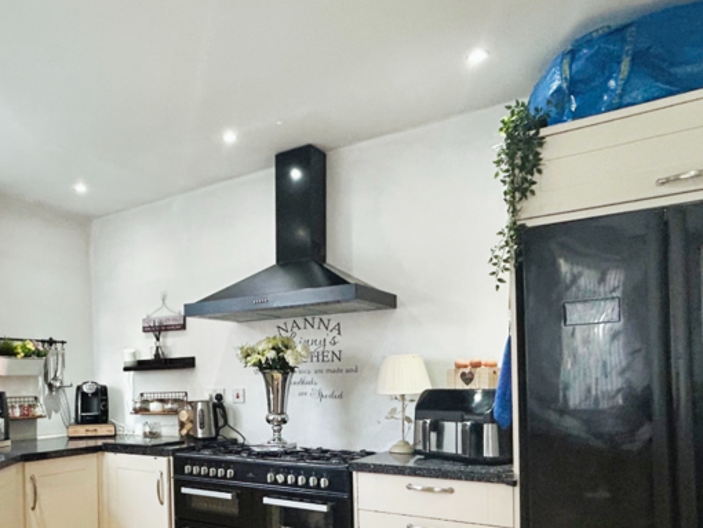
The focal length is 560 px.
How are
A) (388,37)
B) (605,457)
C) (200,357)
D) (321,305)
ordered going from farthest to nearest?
(200,357) > (321,305) > (388,37) > (605,457)

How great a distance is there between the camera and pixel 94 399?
338 centimetres

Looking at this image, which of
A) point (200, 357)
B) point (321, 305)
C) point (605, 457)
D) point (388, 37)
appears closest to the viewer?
point (605, 457)

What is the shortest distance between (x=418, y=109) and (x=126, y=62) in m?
1.38

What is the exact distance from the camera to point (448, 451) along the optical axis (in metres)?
2.40

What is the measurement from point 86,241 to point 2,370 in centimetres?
127

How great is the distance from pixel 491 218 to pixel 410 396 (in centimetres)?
92

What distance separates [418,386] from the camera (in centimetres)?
271

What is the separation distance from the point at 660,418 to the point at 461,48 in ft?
4.86

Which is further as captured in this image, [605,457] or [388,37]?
[388,37]

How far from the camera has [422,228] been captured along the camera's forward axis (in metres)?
3.09

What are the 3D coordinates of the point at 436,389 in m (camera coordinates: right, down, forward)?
(0.36, 0.59, 2.69)

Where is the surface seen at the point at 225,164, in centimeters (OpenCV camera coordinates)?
(-76, -56, 333)

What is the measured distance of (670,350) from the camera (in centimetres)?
196

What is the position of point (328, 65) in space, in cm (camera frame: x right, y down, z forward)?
(-13, -77, 246)

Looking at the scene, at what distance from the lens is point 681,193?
6.76 ft

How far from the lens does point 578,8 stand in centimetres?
230

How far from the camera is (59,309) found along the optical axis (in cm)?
357

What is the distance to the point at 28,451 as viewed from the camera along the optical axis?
8.15 feet

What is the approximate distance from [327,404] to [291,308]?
64 centimetres

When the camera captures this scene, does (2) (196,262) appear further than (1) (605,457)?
Yes

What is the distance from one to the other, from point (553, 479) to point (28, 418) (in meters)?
2.79
